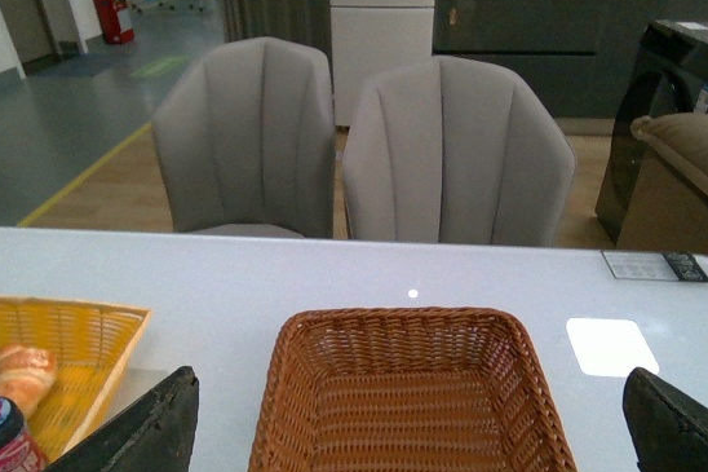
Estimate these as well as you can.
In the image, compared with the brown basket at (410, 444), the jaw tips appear higher.
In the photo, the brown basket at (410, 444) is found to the right of the gripper.
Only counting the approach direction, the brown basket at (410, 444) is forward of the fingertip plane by 0.255 m.
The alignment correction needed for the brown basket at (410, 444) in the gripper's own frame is 0.030 m right and 0.312 m down.
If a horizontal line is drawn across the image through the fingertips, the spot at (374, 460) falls below it.
